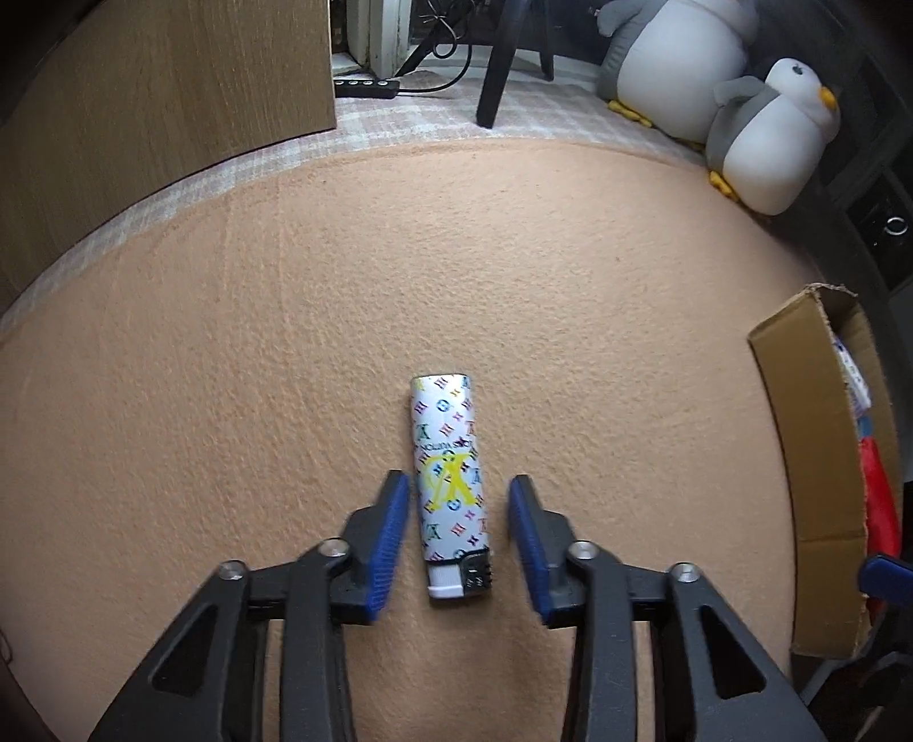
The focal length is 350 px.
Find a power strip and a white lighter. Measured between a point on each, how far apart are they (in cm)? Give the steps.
Power strip: at (366, 89), depth ≈ 23.3 cm
White lighter: at (445, 434), depth ≈ 13.0 cm
Gap in the image plane ≈ 30.1 cm
Depth gap = 23.3 − 13.0 = 10.3 cm
Straight-line distance = √(gap in the image plane² + depth gap²) = √(30.1² + 10.3²) = 31.8 cm
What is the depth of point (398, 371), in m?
0.15
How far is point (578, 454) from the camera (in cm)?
14.3
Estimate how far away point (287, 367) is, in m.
0.14
